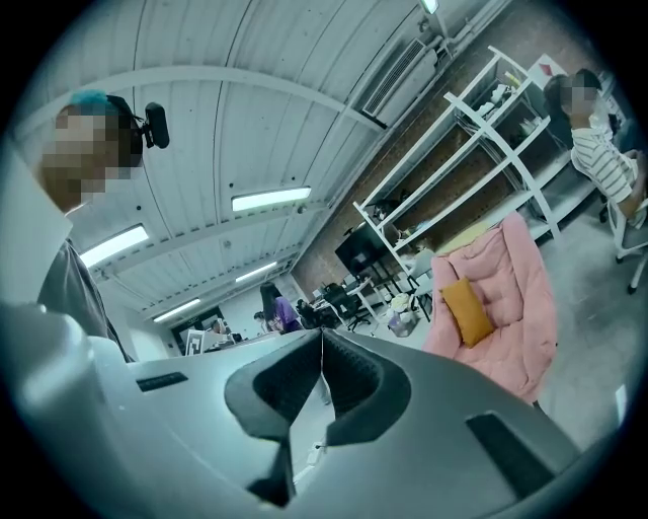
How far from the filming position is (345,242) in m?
3.208

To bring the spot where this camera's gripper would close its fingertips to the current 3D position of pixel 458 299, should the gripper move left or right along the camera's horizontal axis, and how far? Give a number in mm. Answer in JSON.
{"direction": "right", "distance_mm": 745}

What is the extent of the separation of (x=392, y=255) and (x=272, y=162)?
266.5 centimetres

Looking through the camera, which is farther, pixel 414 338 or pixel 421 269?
pixel 421 269

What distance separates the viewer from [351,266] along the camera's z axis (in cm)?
332.2

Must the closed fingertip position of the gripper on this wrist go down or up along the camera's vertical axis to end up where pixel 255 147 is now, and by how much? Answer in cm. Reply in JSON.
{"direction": "up", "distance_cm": 135.8}

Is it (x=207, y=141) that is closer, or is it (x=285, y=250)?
(x=207, y=141)

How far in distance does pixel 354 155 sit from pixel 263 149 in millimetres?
1879

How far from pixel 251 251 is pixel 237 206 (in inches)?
87.94

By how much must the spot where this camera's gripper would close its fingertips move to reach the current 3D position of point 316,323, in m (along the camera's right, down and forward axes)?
(-0.209, 1.876, 4.107)

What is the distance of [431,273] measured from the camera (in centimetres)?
236.1

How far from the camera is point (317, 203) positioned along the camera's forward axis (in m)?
3.527

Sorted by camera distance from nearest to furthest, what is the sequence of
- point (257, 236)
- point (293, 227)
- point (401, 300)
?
1. point (401, 300)
2. point (257, 236)
3. point (293, 227)

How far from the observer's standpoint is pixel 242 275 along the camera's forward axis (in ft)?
12.399

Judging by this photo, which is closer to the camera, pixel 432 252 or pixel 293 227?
pixel 432 252

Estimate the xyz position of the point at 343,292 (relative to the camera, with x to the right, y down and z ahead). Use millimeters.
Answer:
(416, 740, 3146)

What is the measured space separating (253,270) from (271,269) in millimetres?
1089

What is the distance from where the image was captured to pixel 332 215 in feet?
12.307

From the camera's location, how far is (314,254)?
15.958 feet

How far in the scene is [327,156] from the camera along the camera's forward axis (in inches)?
92.52

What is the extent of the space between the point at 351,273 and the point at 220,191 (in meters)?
2.898

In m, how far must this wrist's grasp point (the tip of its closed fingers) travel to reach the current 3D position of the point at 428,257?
2.161

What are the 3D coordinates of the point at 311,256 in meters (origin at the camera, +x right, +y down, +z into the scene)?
(-0.415, -0.006, 5.032)

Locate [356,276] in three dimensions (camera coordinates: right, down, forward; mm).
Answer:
(743, 430, 3385)

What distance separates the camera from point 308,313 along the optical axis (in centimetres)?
431.0

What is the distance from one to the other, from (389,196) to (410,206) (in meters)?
0.443

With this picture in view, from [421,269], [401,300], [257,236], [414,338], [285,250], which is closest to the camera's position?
[414,338]
